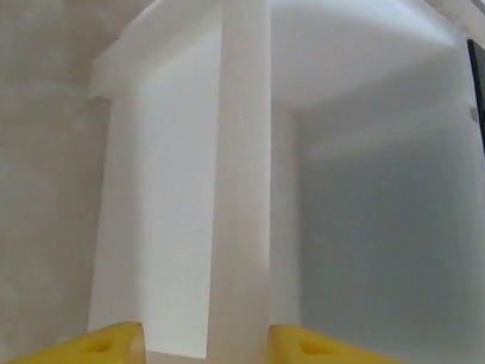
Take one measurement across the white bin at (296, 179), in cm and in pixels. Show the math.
True size ≈ 14.0 cm
Edge pixels: (104, 193), (480, 138)
Size in the image = √((480 − 104)² + (193 − 138)²) = 380 px
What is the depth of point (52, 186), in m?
0.15
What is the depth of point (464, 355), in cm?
16.1
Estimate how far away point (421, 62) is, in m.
0.19
